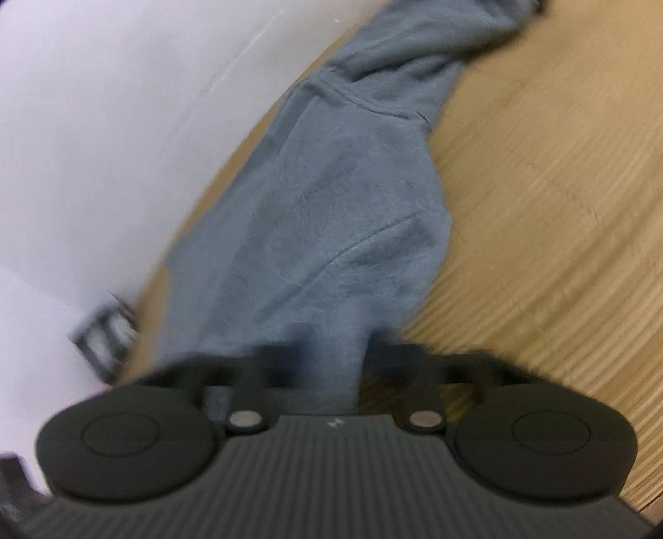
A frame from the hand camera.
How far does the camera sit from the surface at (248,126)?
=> 20.6 inches
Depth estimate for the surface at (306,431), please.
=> 2.3 inches
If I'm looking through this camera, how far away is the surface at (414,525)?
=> 1.5 inches
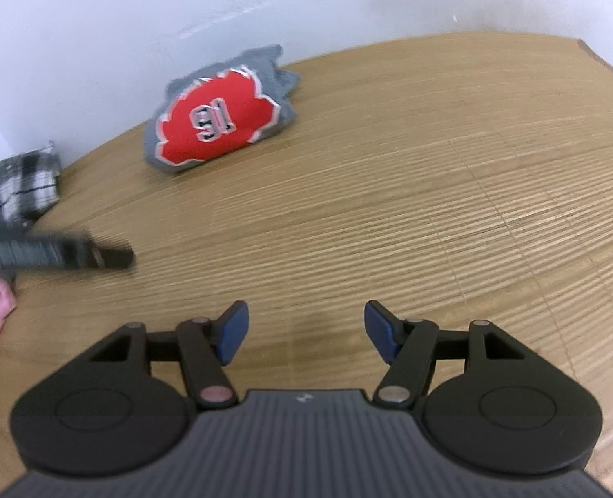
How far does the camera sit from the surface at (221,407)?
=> 2.3 inches
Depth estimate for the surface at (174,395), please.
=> 2.2 inches
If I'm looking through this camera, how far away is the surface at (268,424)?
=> 2.0 inches
